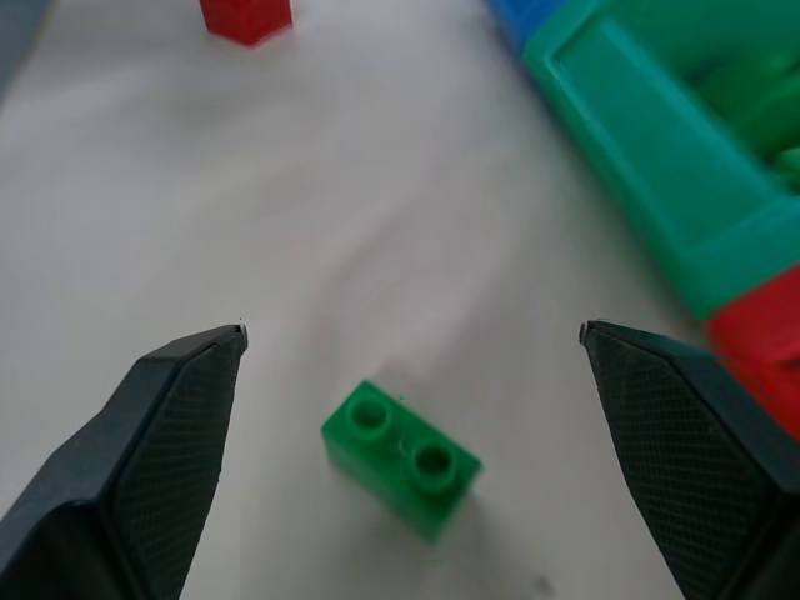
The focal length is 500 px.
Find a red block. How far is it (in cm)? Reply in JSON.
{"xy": [245, 21], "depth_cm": 23.1}
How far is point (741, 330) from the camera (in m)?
0.113
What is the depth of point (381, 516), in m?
0.116
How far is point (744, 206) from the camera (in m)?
0.119
